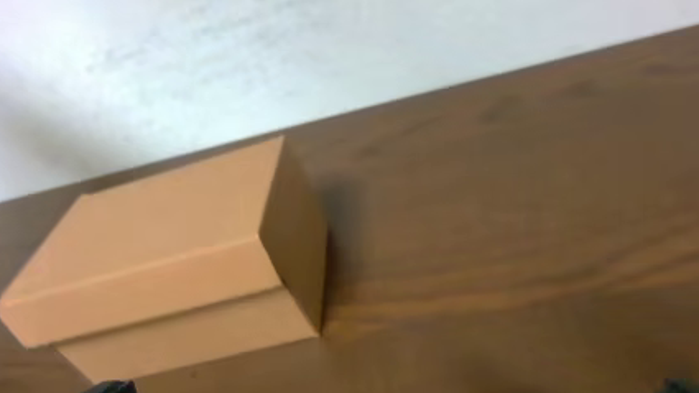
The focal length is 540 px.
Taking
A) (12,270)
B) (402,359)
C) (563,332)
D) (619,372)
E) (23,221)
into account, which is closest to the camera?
(619,372)

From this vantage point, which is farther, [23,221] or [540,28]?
[23,221]

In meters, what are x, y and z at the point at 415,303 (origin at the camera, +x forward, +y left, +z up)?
(0.387, -0.049, -0.079)

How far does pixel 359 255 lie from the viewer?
0.45 meters

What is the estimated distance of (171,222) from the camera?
0.39 m

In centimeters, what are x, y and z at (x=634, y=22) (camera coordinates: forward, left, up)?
(56.9, -31.3, 19.1)

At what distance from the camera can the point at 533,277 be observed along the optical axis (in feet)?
1.20

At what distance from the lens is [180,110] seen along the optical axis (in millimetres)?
713

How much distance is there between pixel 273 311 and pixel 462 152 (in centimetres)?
25.0

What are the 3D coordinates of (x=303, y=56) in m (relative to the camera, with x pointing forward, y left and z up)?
(0.644, 0.052, 0.164)

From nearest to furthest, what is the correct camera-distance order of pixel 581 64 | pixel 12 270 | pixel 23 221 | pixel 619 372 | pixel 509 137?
pixel 619 372
pixel 509 137
pixel 581 64
pixel 12 270
pixel 23 221

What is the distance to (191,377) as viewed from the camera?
1.344 feet

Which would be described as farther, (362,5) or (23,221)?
(23,221)

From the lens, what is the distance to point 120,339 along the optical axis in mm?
398

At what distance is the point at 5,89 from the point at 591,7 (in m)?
0.72

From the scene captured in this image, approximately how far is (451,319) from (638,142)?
234 mm

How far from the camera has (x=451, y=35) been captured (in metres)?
0.61

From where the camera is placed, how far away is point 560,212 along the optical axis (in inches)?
16.06

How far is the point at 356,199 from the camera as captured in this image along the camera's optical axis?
1.712 feet

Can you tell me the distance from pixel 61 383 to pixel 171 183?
0.20 meters

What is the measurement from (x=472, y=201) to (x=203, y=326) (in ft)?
0.79

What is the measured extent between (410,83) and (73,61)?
1.361 ft

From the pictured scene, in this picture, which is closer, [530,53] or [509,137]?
[509,137]
